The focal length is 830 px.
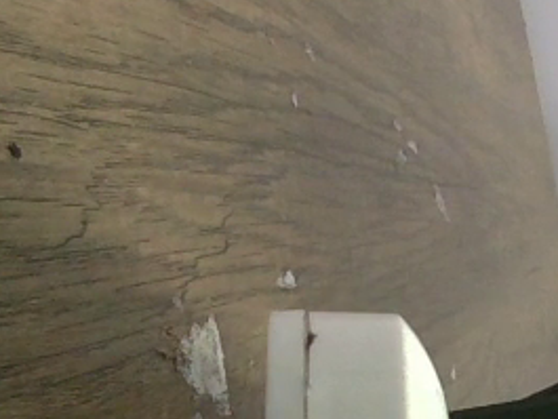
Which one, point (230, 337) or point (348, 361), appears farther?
point (230, 337)

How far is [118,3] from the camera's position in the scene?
0.512 feet

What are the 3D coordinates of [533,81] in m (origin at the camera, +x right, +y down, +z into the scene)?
(0.227, -0.114, 0.715)

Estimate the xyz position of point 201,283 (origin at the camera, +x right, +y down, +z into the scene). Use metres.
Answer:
(-0.015, 0.014, 0.164)

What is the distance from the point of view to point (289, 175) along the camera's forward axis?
0.211m

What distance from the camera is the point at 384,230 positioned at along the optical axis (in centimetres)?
27.0

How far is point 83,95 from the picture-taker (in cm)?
14.2

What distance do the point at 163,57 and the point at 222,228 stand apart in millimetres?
37

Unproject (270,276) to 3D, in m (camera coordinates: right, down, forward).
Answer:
(-0.002, 0.015, 0.191)

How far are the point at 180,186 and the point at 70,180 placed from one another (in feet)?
0.104

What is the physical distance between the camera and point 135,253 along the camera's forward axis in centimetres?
14.7

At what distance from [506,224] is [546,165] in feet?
0.767

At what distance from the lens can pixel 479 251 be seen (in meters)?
0.395

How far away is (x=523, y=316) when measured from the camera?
468 millimetres

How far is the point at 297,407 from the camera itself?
3.00 inches

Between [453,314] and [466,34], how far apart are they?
0.205m

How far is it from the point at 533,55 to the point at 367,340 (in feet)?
2.440

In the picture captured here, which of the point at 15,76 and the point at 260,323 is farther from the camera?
the point at 260,323

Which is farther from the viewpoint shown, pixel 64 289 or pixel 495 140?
pixel 495 140

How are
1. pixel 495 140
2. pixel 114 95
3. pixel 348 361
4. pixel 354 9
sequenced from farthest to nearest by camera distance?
pixel 495 140 > pixel 354 9 > pixel 114 95 > pixel 348 361

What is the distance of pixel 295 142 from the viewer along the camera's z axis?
218 mm

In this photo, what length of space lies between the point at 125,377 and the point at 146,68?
5.9 centimetres

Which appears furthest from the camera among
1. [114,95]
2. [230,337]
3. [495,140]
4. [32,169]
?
[495,140]
